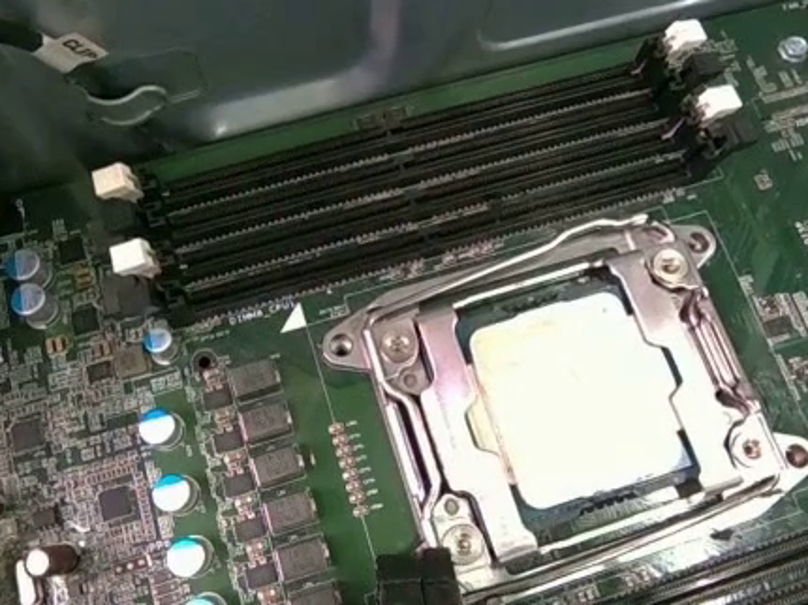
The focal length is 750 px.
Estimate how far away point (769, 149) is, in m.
0.20
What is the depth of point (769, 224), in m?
0.19
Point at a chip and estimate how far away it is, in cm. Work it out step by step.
Position in the image: (290, 510)
Edge pixels: (266, 520), (313, 505)
Apparent size = √((313 − 266)² + (520 − 505)²) = 49 px
Actual size ≈ 1.0 cm
Depth = focal length × actual size ÷ apparent size = 750 × 1.0 ÷ 49 = 15.3 cm
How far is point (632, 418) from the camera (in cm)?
16.7
